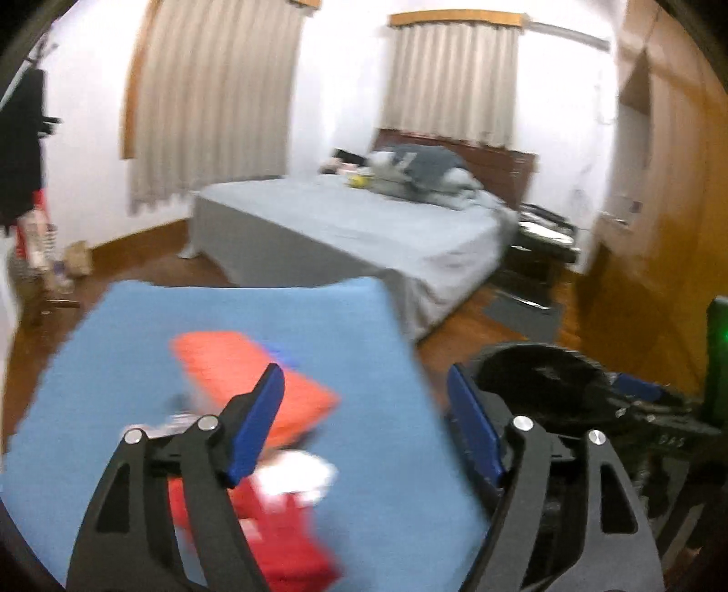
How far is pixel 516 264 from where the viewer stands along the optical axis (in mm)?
2081

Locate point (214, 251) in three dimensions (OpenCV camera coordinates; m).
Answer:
(-0.977, -0.302, 1.589)

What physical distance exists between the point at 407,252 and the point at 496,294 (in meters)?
1.155

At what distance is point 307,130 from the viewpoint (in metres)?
2.691

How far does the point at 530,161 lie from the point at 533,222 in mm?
877

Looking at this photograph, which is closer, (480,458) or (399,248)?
(480,458)

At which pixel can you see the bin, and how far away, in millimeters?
(537,374), 403 millimeters

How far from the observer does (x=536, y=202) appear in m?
2.165

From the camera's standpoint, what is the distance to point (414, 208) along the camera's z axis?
5.135 feet

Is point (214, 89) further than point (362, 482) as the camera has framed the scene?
Yes

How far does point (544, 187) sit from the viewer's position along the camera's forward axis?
206.9cm

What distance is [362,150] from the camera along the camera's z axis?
3.096 meters

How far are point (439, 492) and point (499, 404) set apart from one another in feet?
0.626

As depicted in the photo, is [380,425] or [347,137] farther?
[347,137]

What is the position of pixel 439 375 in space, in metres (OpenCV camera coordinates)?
(0.287, 0.303, 1.066)

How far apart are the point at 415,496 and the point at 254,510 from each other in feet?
0.466

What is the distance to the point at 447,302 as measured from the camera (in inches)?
46.64

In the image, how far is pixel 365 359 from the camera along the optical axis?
1.189 ft
